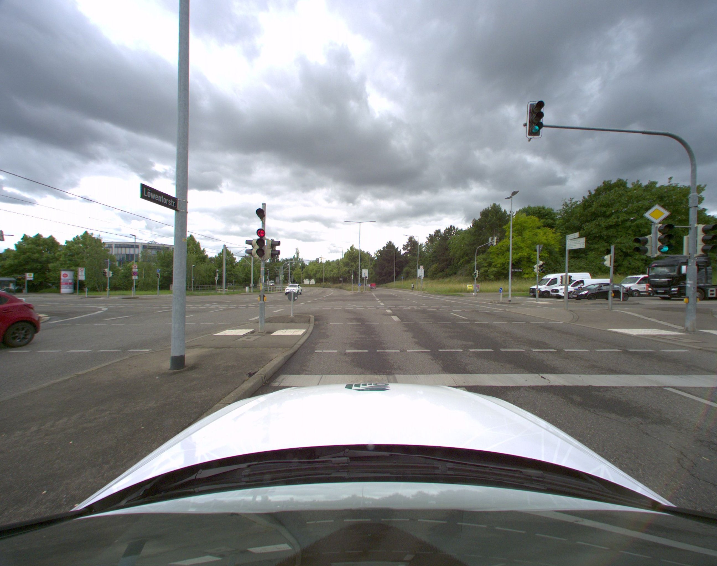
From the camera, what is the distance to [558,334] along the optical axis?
770 centimetres

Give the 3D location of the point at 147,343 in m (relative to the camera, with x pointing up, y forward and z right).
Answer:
(-1.59, 6.94, -5.59)

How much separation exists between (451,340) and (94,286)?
235ft

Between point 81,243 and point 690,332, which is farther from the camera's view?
point 81,243

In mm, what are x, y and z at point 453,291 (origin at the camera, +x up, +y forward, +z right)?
(-1435, 39416, 13170)

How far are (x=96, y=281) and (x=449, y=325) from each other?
194ft

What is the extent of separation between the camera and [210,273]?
209 ft

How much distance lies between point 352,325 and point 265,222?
4.49 metres

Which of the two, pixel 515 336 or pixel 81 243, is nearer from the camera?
pixel 515 336

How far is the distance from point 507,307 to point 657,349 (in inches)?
399

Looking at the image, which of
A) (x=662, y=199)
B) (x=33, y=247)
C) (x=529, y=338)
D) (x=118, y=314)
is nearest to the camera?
(x=529, y=338)

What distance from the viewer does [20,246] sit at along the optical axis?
5081cm

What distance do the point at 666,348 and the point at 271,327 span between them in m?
10.3

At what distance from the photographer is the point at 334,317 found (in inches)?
457

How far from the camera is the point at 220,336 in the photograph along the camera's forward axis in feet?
25.1

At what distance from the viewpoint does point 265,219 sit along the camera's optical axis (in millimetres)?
8280

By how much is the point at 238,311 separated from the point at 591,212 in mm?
55945

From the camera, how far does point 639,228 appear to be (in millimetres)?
40222

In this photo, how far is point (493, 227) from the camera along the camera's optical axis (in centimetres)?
5130

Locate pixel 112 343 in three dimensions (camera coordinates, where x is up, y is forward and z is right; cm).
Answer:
(-159, 690, -644)

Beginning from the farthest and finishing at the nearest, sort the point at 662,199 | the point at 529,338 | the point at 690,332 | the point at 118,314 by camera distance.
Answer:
the point at 662,199 > the point at 118,314 > the point at 690,332 > the point at 529,338

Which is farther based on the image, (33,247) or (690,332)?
(33,247)

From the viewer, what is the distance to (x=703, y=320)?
9831mm
